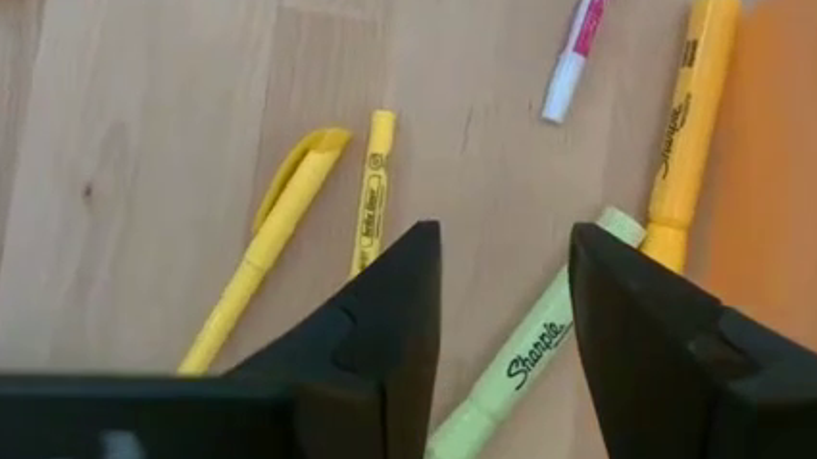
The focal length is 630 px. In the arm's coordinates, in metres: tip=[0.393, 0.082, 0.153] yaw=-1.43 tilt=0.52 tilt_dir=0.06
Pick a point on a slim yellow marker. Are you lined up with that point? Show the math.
Slim yellow marker: pixel (375, 189)
Going straight down, the gripper lands at: (463, 262)
Offset right in the image ≈ -0.035 m
Offset up in the image ≈ 0.028 m
Image right, in the arm's axes = (cos(yaw), sin(yaw)) = (cos(-1.43), sin(-1.43)) = (0.140, -0.990)
Image up, in the arm's axes = (-sin(yaw), cos(yaw)) = (0.990, 0.140)
Move = offset right · image right + offset up · image up = -0.035 · (0.140, -0.990) + 0.028 · (0.990, 0.140) = (0.023, 0.039) m
Goal = tip + move = (0.393, 0.082) + (0.023, 0.039) = (0.416, 0.121) m
Distance to move = √(0.023² + 0.039²) = 0.045 m
Lined up (within 0.02 m)? 0.045 ≥ 0.02, so no
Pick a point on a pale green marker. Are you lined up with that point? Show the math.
Pale green marker: pixel (523, 358)
Going straight down, the gripper lands at: (463, 262)
Offset right in the image ≈ 0.022 m
Offset up in the image ≈ -0.036 m
Image right, in the arm's axes = (cos(yaw), sin(yaw)) = (cos(-1.43), sin(-1.43)) = (0.140, -0.990)
Image up, in the arm's axes = (-sin(yaw), cos(yaw)) = (0.990, 0.140)
Move = offset right · image right + offset up · image up = 0.022 · (0.140, -0.990) + (-0.036) · (0.990, 0.140) = (-0.033, -0.027) m
Goal = tip + move = (0.393, 0.082) + (-0.033, -0.027) = (0.360, 0.055) m
Distance to move = √((-0.033)² + (-0.027)²) = 0.043 m
Lined up (within 0.02 m)? 0.043 ≥ 0.02, so no
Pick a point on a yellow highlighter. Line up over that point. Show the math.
Yellow highlighter: pixel (306, 168)
Going straight down, the gripper lands at: (463, 262)
Offset right in the image ≈ -0.063 m
Offset up in the image ≈ 0.036 m
Image right, in the arm's axes = (cos(yaw), sin(yaw)) = (cos(-1.43), sin(-1.43)) = (0.140, -0.990)
Image up, in the arm's axes = (-sin(yaw), cos(yaw)) = (0.990, 0.140)
Move = offset right · image right + offset up · image up = -0.063 · (0.140, -0.990) + 0.036 · (0.990, 0.140) = (0.027, 0.067) m
Goal = tip + move = (0.393, 0.082) + (0.027, 0.067) = (0.420, 0.149) m
Distance to move = √(0.027² + 0.067²) = 0.072 m
Lined up before moving (within 0.02 m)? 0.072 ≥ 0.02, so no
